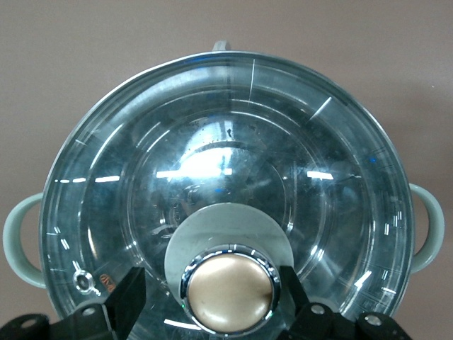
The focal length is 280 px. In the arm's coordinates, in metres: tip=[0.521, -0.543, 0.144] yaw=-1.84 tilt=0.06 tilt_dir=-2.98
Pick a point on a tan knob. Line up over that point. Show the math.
Tan knob: pixel (228, 295)
Spot straight below the gripper: (211, 276)
Gap right in the picture ≈ 0.010 m
Gap up in the picture ≈ 0.012 m (as if seen from straight overhead; perspective puts the point's pixel below the landing spot)
Picture right, in the arm's axes = (cos(yaw), sin(yaw)) = (cos(-1.84), sin(-1.84)) = (-0.266, -0.964)
Picture up, in the arm's axes = (-sin(yaw), cos(yaw)) = (0.964, -0.266)
Move = gap right * picture right + gap up * picture up = 0.010 * (-0.266, -0.964) + 0.012 * (0.964, -0.266) = (0.009, -0.013) m
New position = tip + move = (0.521, -0.543) + (0.009, -0.013) = (0.530, -0.556) m
Length of the move = sqrt(0.009^2 + (-0.013)^2) = 0.016 m
Lined up to begin with (within 0.02 m)? 0.016 < 0.02, so yes
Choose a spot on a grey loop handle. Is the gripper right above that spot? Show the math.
Grey loop handle: pixel (14, 241)
Spot straight below the gripper: (211, 276)
Gap right in the picture ≈ -0.141 m
Gap up in the picture ≈ 0.011 m
Picture right, in the arm's axes = (cos(yaw), sin(yaw)) = (cos(-1.84), sin(-1.84)) = (-0.266, -0.964)
Picture up, in the arm's axes = (-sin(yaw), cos(yaw)) = (0.964, -0.266)
Move = gap right * picture right + gap up * picture up = -0.141 * (-0.266, -0.964) + 0.011 * (0.964, -0.266) = (0.048, 0.133) m
New position = tip + move = (0.521, -0.543) + (0.048, 0.133) = (0.569, -0.410) m
Length of the move = sqrt(0.048^2 + 0.133^2) = 0.141 m
Lined up (within 0.02 m)? 0.141 >= 0.02, so no
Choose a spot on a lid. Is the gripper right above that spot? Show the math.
Lid: pixel (226, 156)
Spot straight below the gripper: (211, 276)
Gap right in the picture ≈ 0.012 m
Gap up in the picture ≈ 0.069 m
Picture right, in the arm's axes = (cos(yaw), sin(yaw)) = (cos(-1.84), sin(-1.84)) = (-0.266, -0.964)
Picture up, in the arm's axes = (-sin(yaw), cos(yaw)) = (0.964, -0.266)
Move = gap right * picture right + gap up * picture up = 0.012 * (-0.266, -0.964) + 0.069 * (0.964, -0.266) = (0.063, -0.030) m
New position = tip + move = (0.521, -0.543) + (0.063, -0.030) = (0.584, -0.573) m
Length of the move = sqrt(0.063^2 + (-0.030)^2) = 0.070 m
Lined up (within 0.02 m)? 0.070 >= 0.02, so no
